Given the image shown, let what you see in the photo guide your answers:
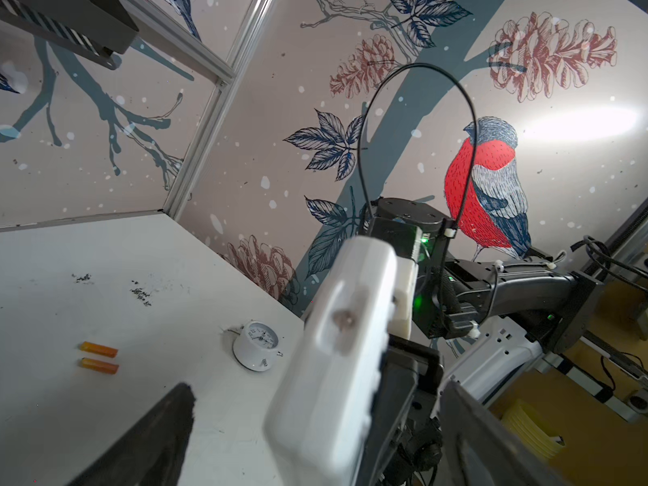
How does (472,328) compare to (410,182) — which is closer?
(472,328)

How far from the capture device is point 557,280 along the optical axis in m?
0.357

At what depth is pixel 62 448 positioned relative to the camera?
0.931 ft

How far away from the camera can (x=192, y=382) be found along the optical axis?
42.7cm

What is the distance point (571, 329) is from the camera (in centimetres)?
38.3

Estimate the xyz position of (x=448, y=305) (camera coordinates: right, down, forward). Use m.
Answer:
(0.121, 0.057, 0.274)

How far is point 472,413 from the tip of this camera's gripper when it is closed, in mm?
48

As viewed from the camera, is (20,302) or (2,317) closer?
(2,317)

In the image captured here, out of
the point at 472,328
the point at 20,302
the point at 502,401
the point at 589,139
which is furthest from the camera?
the point at 502,401

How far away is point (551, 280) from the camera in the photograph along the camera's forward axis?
13.89 inches

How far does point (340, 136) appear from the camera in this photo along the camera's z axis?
70.2 cm

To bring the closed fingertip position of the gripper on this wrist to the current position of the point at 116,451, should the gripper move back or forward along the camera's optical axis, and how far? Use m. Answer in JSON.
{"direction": "back", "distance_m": 0.031}

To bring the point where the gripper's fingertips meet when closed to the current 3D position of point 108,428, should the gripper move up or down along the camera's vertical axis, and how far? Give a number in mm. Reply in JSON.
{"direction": "down", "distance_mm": 156}

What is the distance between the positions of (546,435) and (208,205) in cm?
107.7

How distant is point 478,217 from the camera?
67.7 centimetres

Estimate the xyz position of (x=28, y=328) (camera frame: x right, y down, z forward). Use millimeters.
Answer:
(-392, 106, 351)

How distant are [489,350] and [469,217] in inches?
13.24

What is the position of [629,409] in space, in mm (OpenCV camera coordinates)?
(692, 354, 654)

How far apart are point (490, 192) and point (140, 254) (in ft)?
2.659

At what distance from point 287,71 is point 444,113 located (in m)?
0.407

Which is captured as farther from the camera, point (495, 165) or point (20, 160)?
point (495, 165)

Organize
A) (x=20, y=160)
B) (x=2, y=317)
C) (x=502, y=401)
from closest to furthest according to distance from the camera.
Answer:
(x=2, y=317) < (x=20, y=160) < (x=502, y=401)

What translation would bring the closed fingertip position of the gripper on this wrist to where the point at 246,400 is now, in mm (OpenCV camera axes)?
(-126, 197, 363)

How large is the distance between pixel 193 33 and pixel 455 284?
0.706 m

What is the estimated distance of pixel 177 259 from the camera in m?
0.650

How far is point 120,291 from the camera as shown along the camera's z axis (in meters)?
0.479

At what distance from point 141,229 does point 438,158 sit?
2.434ft
